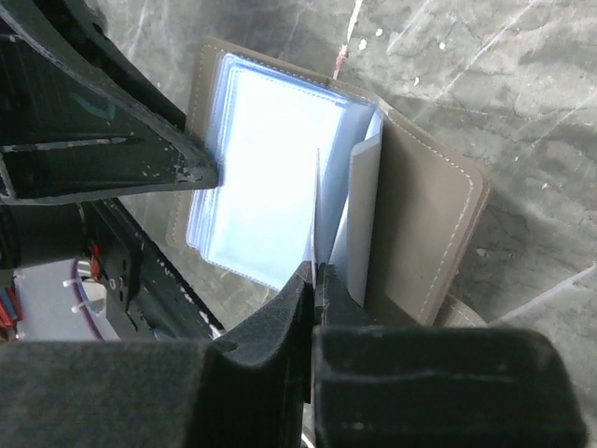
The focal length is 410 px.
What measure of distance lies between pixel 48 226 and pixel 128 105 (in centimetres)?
24.8

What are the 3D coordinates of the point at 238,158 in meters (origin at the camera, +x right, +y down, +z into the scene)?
(-0.026, -0.029, 0.184)

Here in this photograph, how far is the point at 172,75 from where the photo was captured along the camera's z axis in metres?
0.275

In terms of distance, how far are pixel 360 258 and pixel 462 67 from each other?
84 mm

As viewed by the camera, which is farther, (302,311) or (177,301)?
(177,301)

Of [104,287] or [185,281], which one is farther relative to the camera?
[104,287]

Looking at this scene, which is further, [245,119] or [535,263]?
[245,119]

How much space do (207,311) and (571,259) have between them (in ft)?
0.762

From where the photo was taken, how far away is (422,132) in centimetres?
15.0

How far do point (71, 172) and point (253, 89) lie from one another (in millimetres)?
86

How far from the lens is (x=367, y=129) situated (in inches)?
6.26

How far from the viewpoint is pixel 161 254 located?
13.03 inches

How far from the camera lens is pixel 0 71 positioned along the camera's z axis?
159 mm

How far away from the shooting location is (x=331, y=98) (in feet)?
0.514

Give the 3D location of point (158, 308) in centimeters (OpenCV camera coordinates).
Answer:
(-11.5, 6.9, 34.5)

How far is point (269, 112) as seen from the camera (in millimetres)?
169

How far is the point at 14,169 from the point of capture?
169mm

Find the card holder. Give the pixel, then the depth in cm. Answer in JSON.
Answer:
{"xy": [269, 177], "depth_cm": 17.9}
